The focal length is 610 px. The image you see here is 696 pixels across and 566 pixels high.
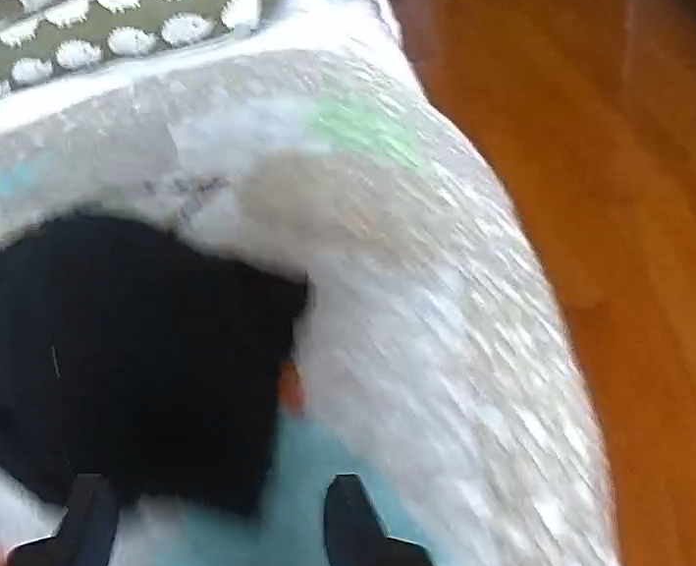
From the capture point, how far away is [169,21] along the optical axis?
0.449 m

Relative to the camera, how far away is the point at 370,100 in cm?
40.5

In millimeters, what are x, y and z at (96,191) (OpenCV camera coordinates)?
(-146, -56, 332)

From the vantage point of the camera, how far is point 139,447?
179 millimetres

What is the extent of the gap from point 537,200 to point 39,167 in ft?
3.022

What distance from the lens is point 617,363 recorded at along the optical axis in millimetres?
824

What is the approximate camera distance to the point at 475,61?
152.9cm

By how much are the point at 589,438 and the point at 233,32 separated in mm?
402

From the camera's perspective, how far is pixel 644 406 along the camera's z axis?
0.765 meters

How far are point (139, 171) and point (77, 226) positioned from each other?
0.120 meters

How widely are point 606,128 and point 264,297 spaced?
125.8 centimetres

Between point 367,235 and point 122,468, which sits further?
point 367,235

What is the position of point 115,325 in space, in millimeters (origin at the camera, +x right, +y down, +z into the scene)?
(-79, 14, 196)

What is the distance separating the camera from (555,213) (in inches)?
41.97

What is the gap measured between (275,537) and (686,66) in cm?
177.6

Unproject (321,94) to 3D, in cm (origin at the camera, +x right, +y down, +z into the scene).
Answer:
(-1.3, -12.3, 38.4)

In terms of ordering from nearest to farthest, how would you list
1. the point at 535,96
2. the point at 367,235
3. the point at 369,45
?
1. the point at 367,235
2. the point at 369,45
3. the point at 535,96

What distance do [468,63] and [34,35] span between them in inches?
50.38

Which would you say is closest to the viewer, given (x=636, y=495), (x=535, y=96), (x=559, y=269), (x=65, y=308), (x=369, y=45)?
(x=65, y=308)

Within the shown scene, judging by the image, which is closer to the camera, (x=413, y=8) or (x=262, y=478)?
(x=262, y=478)

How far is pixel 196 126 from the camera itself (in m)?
0.367

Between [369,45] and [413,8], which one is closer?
[369,45]

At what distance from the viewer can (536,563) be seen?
194 millimetres
